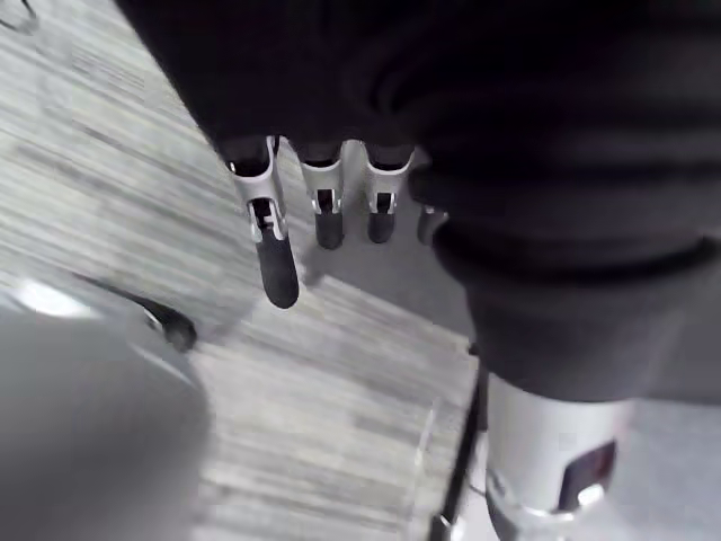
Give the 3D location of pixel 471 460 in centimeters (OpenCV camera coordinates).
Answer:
(20.6, 36.7, 69.4)

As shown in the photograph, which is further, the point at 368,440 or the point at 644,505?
the point at 368,440

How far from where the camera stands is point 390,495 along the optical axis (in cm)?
63.4

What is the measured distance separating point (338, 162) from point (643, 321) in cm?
13.4

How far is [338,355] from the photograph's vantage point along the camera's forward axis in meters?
0.618

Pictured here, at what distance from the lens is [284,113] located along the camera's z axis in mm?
75

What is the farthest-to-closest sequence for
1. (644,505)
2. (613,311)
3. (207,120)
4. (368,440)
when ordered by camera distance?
(368,440)
(644,505)
(207,120)
(613,311)

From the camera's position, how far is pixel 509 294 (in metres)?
0.065

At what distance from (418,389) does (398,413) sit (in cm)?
6.0

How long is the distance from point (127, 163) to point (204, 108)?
0.580 meters

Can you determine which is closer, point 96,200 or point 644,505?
point 644,505

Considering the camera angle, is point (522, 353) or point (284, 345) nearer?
point (522, 353)

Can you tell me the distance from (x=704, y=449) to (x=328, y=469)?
1.719 feet

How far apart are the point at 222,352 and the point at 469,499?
54.7 centimetres

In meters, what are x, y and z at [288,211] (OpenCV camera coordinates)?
(-0.146, -0.124, 0.611)

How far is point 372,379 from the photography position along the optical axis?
2.089 ft

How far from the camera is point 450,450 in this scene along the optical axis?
0.684 meters

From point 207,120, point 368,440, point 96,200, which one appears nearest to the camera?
point 207,120

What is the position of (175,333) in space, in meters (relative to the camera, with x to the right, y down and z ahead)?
(-0.297, 0.080, 0.517)

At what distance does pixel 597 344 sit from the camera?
63 millimetres

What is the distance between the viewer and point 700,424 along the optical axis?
1.316 feet

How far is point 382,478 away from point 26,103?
0.827 m

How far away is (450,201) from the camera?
6.6cm
